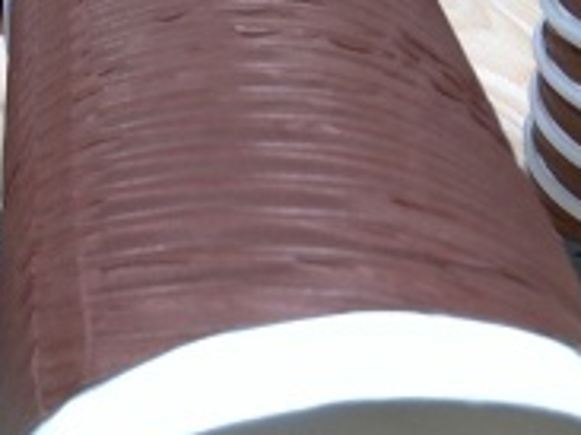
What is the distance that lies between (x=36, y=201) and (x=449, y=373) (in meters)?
0.041

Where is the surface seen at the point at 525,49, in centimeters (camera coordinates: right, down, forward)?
(10.1, -7.4, 31.9)

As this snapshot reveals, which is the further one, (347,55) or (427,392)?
(347,55)

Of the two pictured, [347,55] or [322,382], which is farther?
[347,55]

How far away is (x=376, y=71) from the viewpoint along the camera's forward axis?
0.071 metres

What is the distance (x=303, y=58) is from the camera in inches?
2.71

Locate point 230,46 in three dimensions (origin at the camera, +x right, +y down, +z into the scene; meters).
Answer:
(-0.006, -0.017, 0.069)

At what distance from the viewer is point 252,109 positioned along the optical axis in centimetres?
6.4

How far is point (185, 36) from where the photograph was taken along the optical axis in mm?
71

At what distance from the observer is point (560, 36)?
16.1 centimetres

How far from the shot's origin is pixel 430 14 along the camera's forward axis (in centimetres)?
8.8

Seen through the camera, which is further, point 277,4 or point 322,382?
point 277,4

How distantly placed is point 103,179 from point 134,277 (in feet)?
0.041

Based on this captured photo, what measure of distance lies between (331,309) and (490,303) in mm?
14

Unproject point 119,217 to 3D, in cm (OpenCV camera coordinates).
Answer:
(-1.5, 0.0, 5.9)

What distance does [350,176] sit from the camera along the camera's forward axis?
0.060 meters

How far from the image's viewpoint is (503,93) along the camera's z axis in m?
0.294

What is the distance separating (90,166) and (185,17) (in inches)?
0.80

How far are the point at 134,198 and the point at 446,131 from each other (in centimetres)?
3.1

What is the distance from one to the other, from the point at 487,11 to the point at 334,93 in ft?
1.025

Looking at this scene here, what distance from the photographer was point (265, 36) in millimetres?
70
